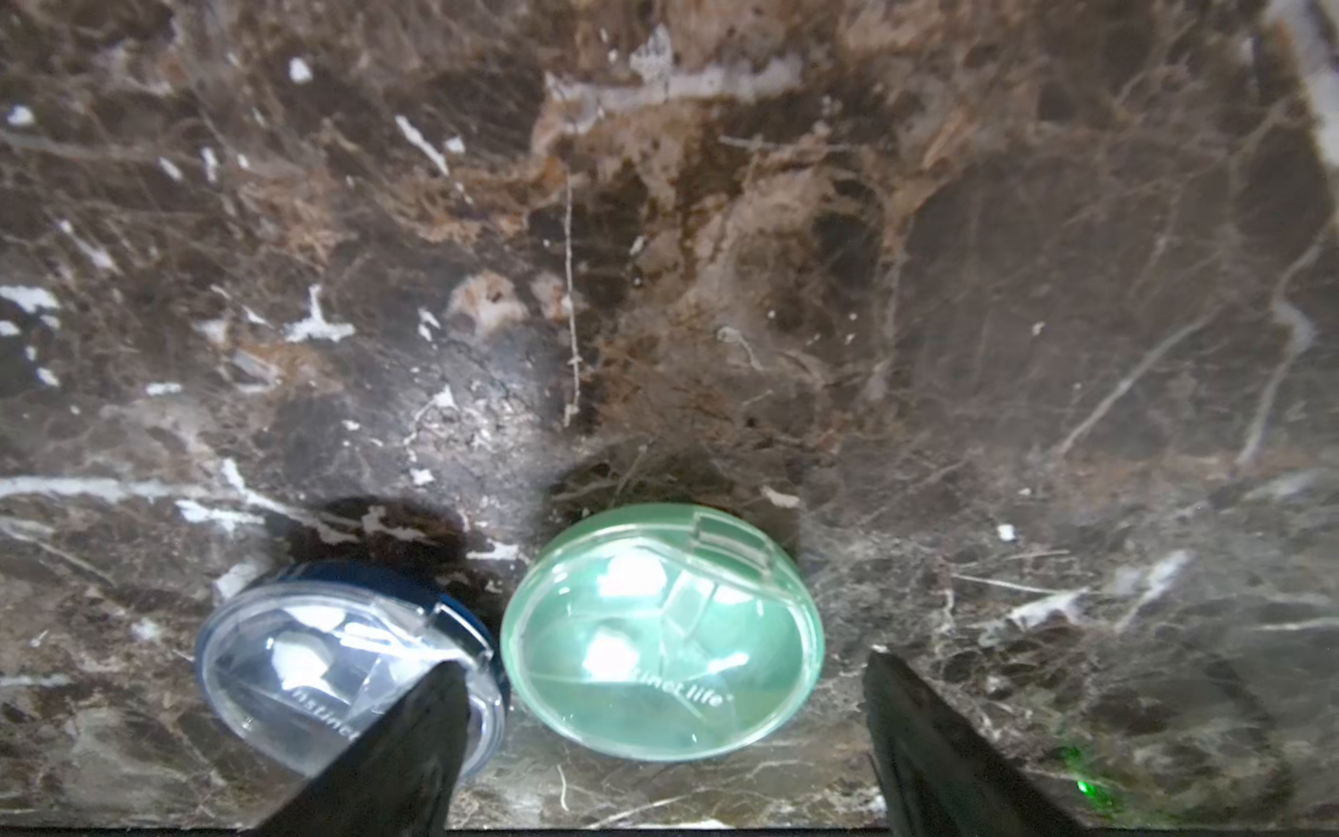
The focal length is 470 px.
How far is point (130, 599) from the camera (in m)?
0.130
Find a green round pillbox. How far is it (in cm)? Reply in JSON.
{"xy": [662, 629], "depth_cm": 10.7}
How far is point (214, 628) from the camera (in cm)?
10.7
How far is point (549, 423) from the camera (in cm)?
10.5
